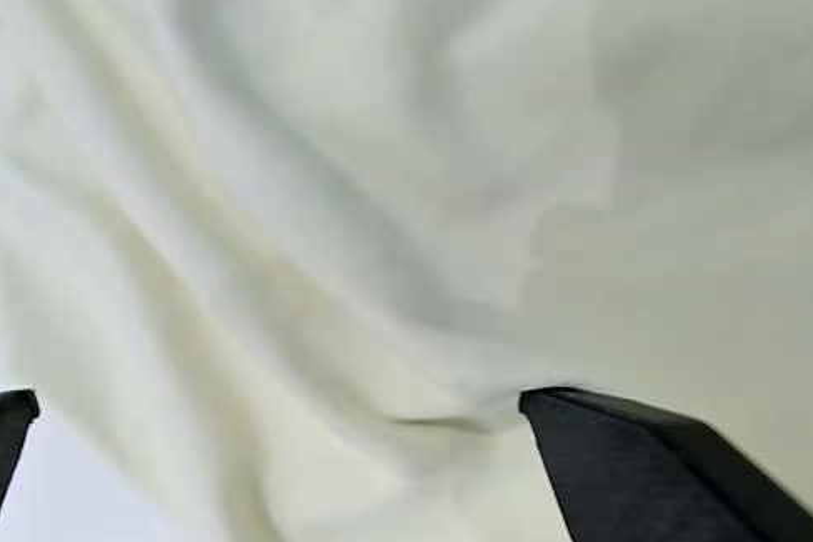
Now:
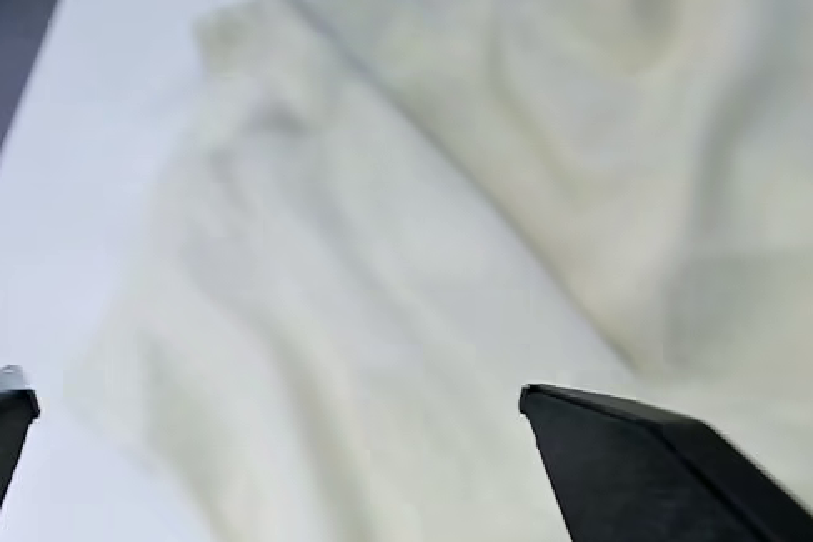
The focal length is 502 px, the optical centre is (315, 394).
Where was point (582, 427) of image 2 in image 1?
on the gripper
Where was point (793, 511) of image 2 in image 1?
on the gripper
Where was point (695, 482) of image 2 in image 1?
on the gripper
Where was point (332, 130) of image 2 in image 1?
out of view
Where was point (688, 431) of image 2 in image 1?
on the gripper
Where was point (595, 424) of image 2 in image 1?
on the gripper
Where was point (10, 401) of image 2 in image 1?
on the gripper
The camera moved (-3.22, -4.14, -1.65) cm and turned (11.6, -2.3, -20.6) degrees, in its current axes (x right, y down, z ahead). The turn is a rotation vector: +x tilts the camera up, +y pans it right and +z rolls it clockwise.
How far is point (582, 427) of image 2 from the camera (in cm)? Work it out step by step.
In image 1: it moves with the camera, so can't triangulate
Depth ≈ 8.0 cm
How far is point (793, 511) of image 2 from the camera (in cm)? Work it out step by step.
In image 1: it moves with the camera, so can't triangulate
Depth ≈ 5.4 cm
